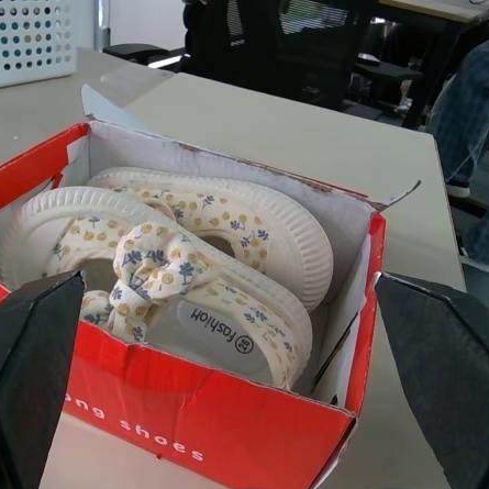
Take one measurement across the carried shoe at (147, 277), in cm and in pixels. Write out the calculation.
Physical size ≈ 15.4 cm
Edges: (16, 216), (310, 353)
Size in the image = sqrt((310 - 16)^2 + (353 - 216)^2) = 324 px
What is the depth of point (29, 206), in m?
0.213
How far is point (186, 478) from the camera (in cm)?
17.0
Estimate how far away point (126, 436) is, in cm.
18.0
